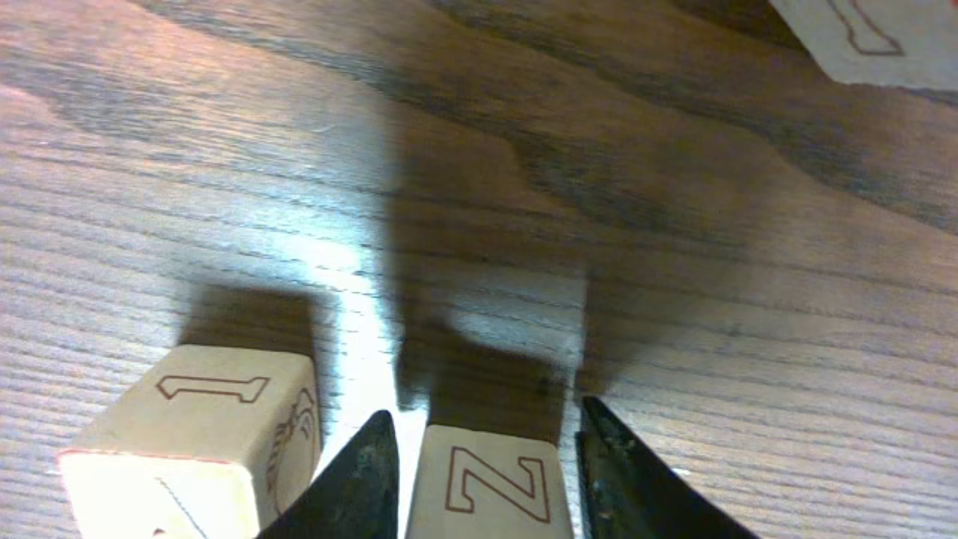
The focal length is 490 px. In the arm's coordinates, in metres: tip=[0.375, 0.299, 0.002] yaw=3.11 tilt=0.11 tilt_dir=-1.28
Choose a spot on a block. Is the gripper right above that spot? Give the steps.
Block: at (490, 485)
Going straight down, the gripper lands at: (473, 445)
Gap right in the image: about 0.003 m
Gap up in the image: about -0.001 m
Image right, in the arm's axes = (cos(yaw), sin(yaw)) = (cos(3.11), sin(3.11)) = (-1.000, 0.032)
Image up, in the arm's axes = (-sin(yaw), cos(yaw)) = (-0.032, -1.000)
Move = gap right * image right + gap up * image up = 0.003 * (-1.000, 0.032) + (-0.001) * (-0.032, -1.000) = (-0.003, 0.001) m
Target = tip + move = (0.375, 0.299) + (-0.003, 0.001) = (0.372, 0.300) m
Distance to move = sqrt((-0.003)^2 + 0.001^2) = 0.003 m
Lined up (within 0.02 m)? 0.003 < 0.02, so yes
